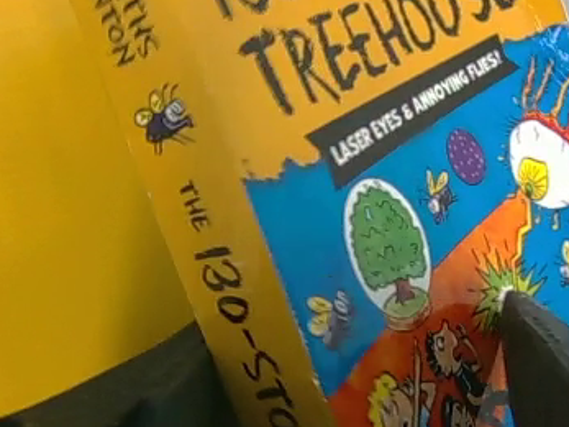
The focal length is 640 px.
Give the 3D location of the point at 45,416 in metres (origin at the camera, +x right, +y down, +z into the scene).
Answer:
(-0.030, 0.025, 0.084)

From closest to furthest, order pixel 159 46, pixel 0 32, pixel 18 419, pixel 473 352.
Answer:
pixel 18 419, pixel 159 46, pixel 473 352, pixel 0 32

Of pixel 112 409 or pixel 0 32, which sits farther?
pixel 0 32

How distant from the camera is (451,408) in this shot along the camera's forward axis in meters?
0.122

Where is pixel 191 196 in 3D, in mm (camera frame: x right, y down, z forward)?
(-15, -3, 108)

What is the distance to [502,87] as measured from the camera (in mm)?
150

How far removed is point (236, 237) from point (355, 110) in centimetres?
3.5

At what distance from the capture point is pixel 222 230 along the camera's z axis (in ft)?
0.351

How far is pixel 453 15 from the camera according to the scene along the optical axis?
145 mm

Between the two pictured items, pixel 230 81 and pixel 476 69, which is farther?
pixel 476 69

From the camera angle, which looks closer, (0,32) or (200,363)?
(200,363)

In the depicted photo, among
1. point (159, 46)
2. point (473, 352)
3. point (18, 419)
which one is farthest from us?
point (473, 352)

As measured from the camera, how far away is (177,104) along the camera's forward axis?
4.17 inches

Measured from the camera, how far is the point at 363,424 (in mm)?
110

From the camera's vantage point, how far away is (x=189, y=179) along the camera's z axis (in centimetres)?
10.8

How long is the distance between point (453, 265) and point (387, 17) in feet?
0.174

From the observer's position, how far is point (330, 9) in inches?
4.82

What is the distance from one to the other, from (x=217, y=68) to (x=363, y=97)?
3.2 centimetres

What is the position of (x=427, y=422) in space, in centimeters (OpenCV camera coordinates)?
(2.7, 4.0, 11.8)

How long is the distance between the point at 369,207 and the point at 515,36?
7.1 cm

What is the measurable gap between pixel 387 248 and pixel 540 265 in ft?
0.160

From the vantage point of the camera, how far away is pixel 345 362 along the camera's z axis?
109mm

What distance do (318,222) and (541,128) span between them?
7.7cm
